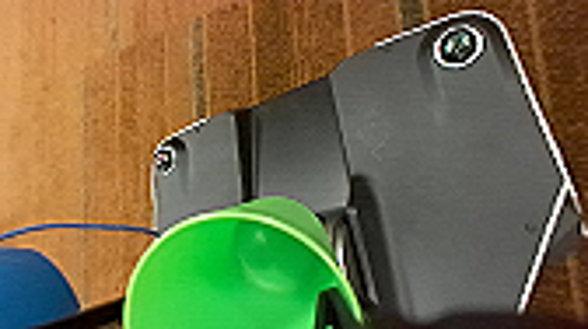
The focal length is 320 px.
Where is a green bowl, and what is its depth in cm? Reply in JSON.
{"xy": [236, 271], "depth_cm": 18.1}
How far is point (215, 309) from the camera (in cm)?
16.5
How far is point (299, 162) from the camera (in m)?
0.530
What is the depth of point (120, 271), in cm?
111.5
